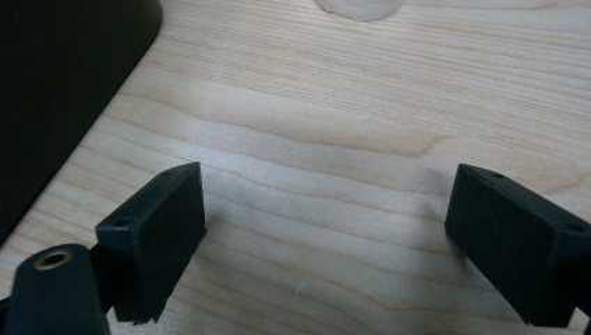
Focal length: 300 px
> what is distance of the spot at (350,302) to the camera
Round it. Tell me briefly.
Roughly 9 centimetres from the viewpoint.
> Quick sanity check: the spot at (541,260) more than 3 centimetres out from the camera? (Y/N)
Y.
> What is the depth value of the spot at (232,303)? Round it. Tell me briefly.
Depth: 9 centimetres.
